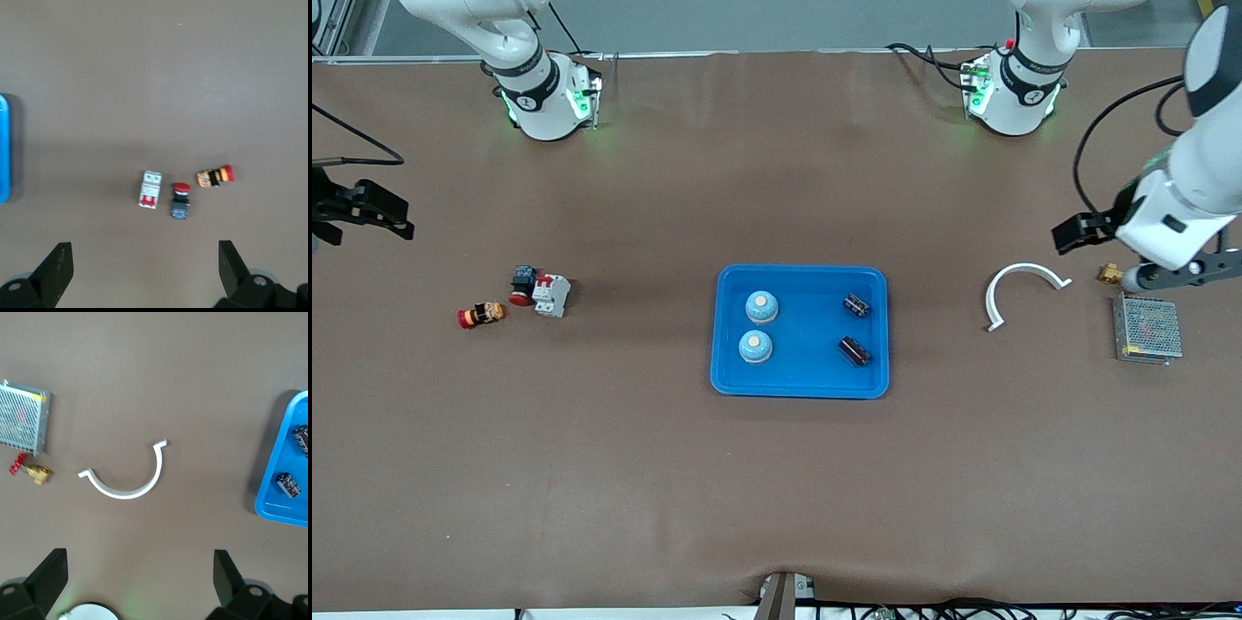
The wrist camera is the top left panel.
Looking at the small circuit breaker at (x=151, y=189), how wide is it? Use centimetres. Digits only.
4.0
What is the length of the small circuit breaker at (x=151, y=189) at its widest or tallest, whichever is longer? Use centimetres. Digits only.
7.8
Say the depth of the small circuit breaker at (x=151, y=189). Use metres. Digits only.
0.519
